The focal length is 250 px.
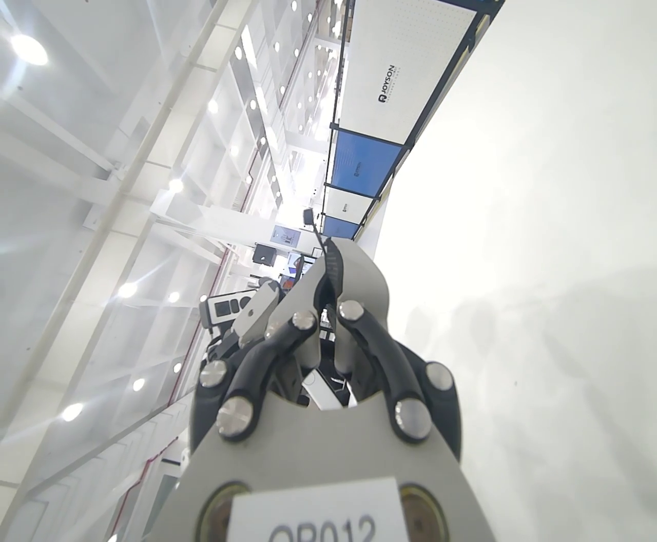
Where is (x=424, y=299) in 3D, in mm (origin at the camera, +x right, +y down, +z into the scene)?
(118, 51, 293)

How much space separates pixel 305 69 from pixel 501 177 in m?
8.762

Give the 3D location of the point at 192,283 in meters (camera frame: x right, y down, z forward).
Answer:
(-4.133, 0.706, 6.842)

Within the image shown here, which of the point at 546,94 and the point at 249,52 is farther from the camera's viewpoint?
the point at 249,52

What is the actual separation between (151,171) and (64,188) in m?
1.371

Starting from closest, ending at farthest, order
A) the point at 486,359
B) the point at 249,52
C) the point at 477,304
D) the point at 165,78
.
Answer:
the point at 486,359 < the point at 477,304 < the point at 165,78 < the point at 249,52

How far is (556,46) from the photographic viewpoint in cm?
18.1

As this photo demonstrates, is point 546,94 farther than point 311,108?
No

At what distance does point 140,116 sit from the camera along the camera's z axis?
4733mm

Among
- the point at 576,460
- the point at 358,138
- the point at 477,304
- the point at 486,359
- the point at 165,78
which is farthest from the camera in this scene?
the point at 165,78

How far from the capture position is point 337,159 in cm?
315.2

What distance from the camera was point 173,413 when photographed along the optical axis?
6.770 meters

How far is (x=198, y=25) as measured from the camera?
5306mm

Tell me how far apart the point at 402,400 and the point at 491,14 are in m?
2.586

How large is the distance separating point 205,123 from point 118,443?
7.989 meters

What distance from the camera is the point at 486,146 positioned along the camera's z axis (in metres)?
0.242

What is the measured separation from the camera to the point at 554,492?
0.108 metres

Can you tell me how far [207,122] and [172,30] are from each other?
66.89 inches

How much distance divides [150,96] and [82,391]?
6.150 metres

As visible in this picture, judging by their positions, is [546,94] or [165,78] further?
[165,78]

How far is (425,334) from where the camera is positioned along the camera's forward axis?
26.9 cm

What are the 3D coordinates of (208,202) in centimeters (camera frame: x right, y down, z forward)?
(-336.8, -155.2, 631.5)

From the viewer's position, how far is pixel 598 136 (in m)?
0.134
